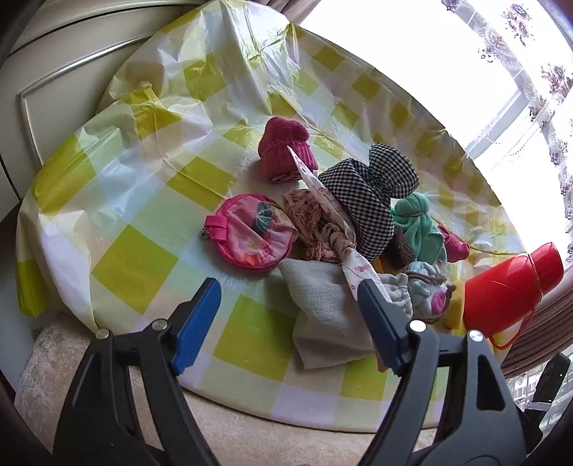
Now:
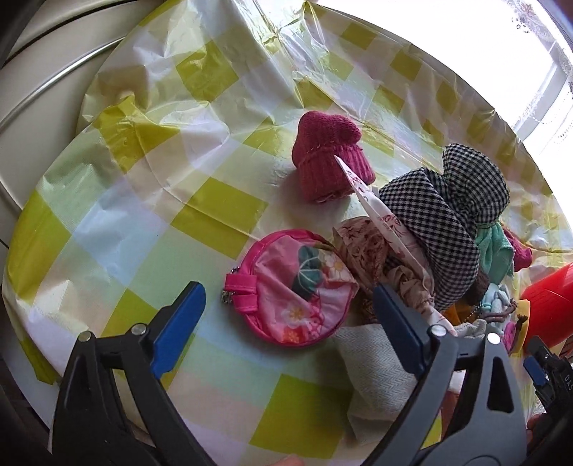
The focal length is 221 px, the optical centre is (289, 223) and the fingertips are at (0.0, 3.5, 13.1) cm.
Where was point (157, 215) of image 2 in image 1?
[156, 177]
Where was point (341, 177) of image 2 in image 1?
[291, 161]
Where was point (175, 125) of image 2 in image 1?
[178, 114]
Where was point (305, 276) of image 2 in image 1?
[260, 219]
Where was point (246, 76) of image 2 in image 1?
[231, 85]
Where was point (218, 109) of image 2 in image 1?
[207, 108]
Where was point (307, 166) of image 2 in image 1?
[268, 154]
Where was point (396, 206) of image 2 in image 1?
[328, 183]
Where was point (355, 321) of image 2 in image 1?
[296, 258]
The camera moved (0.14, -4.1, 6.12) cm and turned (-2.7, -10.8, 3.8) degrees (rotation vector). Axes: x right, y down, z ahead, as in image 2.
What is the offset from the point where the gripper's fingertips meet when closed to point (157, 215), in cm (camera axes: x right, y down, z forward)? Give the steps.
In image 1: (156, 177)
Lens distortion: too large to triangulate
Depth: about 14.0 cm
Right of the camera: about -9.6 cm
Down from the camera: about -0.6 cm
Offset = (right, down, depth) - fingertips = (-9.6, -0.6, 14.0) - (0.0, 3.5, 13.1) = (-9.6, -4.1, 0.9) cm
Between the fingers? no
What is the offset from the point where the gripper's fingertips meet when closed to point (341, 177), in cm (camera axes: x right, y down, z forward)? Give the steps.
In image 1: (291, 161)
Lens distortion: small
With the camera's turn undone = (291, 161) rotated by (2.7, 10.8, -3.8) degrees = (329, 147)
Shift in y = 147 - 177 = -30 px
Pixels from centre = 147 - 223 = -76 px
Depth = (focal length * move down - pixels from centre * move ahead) / shift = (221 * (-4.1) - (-76) * 6.12) / (-30) = (-906.1 - (-465.12)) / (-30) = -440.98 / (-30) = 14.7 cm
Right of the camera: about 3.6 cm
Down from the camera: about -3.2 cm
Offset = (right, down, depth) - fingertips = (3.6, -3.2, 14.7) - (0.0, 3.5, 13.1) = (3.6, -6.7, 1.6) cm
Between the fingers? no
